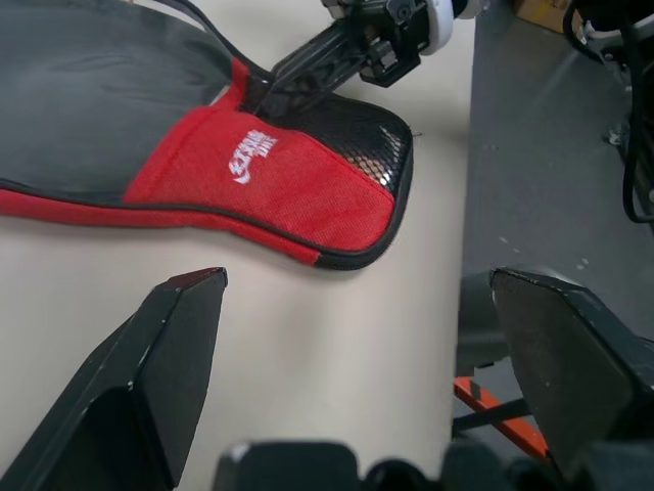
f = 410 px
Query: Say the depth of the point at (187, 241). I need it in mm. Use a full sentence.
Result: The point at (187, 241) lies at roughly 201 mm from the camera.
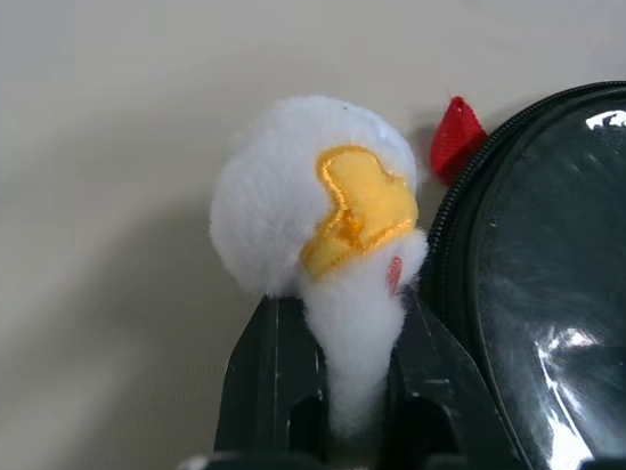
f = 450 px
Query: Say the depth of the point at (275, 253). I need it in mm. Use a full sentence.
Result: The point at (275, 253) lies at roughly 71 mm from the camera.
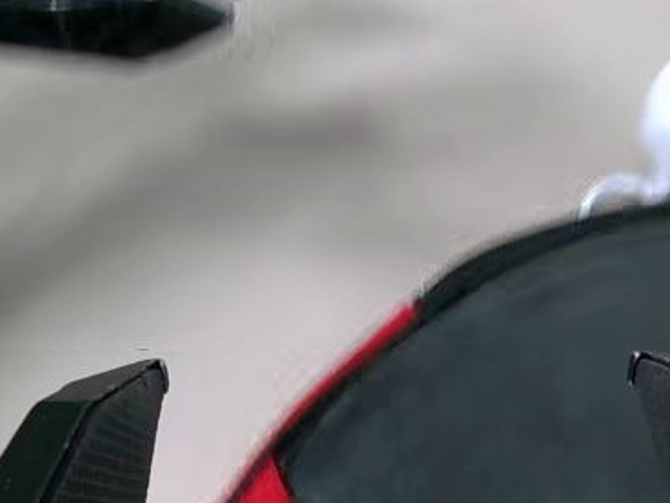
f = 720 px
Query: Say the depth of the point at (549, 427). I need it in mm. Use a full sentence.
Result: The point at (549, 427) lies at roughly 171 mm from the camera.
